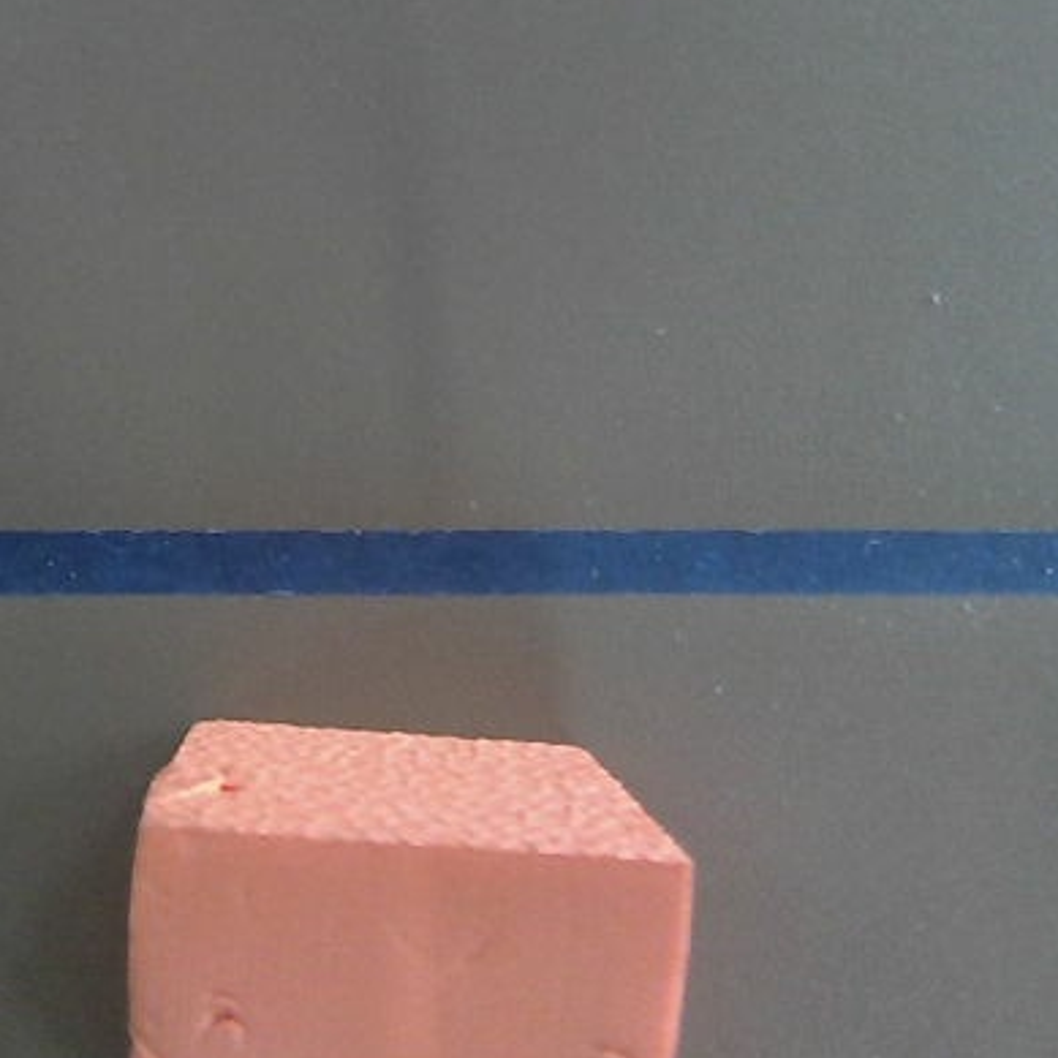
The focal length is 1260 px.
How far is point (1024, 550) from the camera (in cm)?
19.1
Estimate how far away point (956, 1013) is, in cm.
18.7
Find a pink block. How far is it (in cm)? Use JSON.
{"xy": [357, 896], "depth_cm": 13.4}
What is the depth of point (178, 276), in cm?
19.4
